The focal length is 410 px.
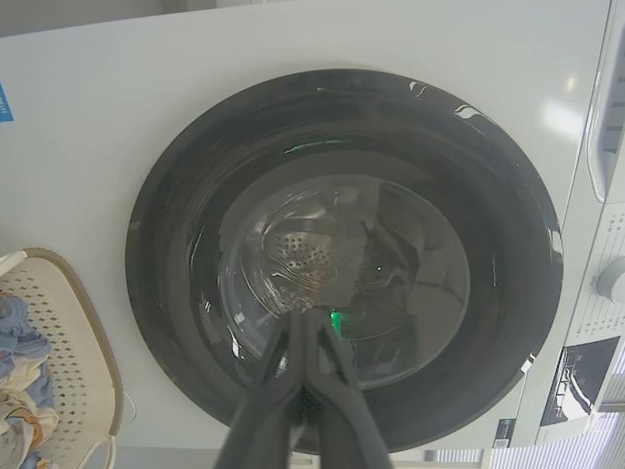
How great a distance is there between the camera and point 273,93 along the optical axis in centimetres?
35.8

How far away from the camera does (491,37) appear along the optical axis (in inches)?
13.59

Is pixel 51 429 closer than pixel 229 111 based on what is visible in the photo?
No

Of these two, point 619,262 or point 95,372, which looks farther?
point 95,372

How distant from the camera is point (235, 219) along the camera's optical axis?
43.6 centimetres

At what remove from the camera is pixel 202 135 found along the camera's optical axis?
375mm

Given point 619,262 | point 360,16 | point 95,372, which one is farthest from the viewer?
point 95,372

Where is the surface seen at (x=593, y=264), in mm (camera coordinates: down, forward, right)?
(32, 438, 304)

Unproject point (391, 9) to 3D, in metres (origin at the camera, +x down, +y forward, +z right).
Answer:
(-0.187, 0.344, 0.065)

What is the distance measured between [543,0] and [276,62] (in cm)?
22.6

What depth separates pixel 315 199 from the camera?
1.485ft

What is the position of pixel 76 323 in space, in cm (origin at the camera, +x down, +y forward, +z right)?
(11.4, 51.5, -30.0)

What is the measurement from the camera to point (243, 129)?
37.1 centimetres

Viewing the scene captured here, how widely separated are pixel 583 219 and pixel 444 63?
21.8cm

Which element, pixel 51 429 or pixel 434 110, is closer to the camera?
pixel 434 110

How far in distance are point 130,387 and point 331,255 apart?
35.0 cm

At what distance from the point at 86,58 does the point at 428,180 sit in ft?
1.12

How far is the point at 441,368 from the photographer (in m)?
0.48

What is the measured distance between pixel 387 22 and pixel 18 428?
0.55 m

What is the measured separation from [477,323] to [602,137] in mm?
224

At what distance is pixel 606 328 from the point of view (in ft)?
1.57

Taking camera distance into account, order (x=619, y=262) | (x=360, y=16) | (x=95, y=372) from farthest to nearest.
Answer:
(x=95, y=372) → (x=619, y=262) → (x=360, y=16)

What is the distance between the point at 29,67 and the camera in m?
0.39
